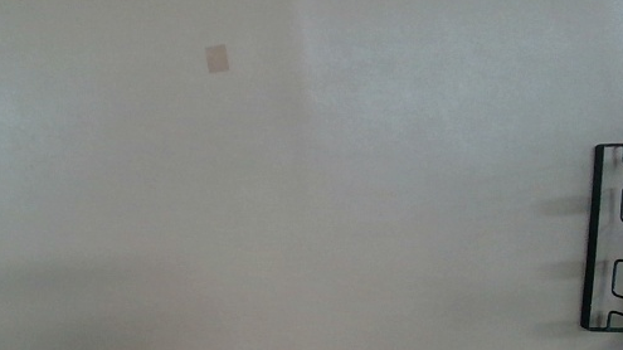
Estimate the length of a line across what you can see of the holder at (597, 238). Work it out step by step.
Actual size ≈ 22.8 cm
Edges: (609, 144), (609, 331)
Apparent size = 331 - 144 = 187 px
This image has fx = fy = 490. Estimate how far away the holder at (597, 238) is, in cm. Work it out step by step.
Depth = focal length * actual size / apparent size = 490 * 22.8 / 187 = 59.7 cm
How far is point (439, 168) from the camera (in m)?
0.575
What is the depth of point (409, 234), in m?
0.584
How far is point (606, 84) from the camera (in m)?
0.565
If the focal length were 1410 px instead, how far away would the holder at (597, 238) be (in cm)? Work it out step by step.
Depth = focal length * actual size / apparent size = 1410 * 22.8 / 187 = 171.9 cm
